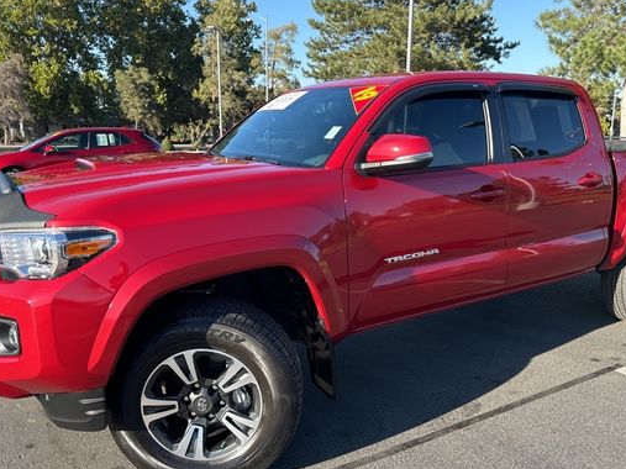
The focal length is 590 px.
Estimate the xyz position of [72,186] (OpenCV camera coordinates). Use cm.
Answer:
(-105, -21, 262)

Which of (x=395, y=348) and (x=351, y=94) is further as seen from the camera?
(x=395, y=348)

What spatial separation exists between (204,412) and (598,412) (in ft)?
7.12

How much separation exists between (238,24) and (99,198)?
5403cm

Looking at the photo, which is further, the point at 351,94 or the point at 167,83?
the point at 167,83

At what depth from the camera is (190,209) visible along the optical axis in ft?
8.08

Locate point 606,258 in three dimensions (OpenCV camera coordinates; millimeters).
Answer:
(2180, 180, 4244)

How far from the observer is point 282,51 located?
199 ft

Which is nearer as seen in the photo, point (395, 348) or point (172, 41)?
point (395, 348)

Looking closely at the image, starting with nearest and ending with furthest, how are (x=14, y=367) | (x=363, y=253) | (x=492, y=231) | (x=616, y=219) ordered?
1. (x=14, y=367)
2. (x=363, y=253)
3. (x=492, y=231)
4. (x=616, y=219)

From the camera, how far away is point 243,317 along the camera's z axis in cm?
259

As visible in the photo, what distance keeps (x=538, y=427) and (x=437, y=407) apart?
556mm

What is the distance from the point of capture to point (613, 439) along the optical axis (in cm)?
296

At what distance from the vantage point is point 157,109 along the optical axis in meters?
50.6

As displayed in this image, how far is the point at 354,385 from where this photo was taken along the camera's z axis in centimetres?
370

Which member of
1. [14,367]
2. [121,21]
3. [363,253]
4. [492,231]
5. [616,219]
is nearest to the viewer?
[14,367]

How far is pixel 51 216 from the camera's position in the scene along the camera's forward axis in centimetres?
231

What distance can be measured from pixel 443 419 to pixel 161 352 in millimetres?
1626

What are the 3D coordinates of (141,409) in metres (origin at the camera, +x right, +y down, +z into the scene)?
(-0.72, 0.74, 2.54)

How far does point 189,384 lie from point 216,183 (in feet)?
2.94

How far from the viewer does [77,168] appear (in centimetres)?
325

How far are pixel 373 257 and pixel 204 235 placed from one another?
0.91 m

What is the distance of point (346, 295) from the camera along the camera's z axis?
9.49 ft
